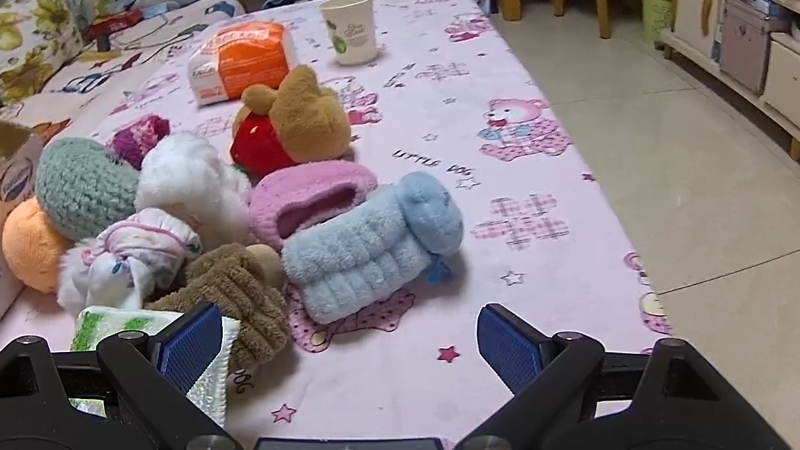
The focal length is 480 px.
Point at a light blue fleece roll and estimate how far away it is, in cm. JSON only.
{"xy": [372, 245], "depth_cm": 18.5}
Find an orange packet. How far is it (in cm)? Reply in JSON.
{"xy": [245, 60], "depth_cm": 43.3}
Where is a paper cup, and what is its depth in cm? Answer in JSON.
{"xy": [351, 28], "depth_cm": 44.8}
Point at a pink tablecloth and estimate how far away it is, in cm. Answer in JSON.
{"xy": [538, 149], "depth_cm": 26.6}
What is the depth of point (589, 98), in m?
1.164
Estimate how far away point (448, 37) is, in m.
0.485
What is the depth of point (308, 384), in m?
0.169
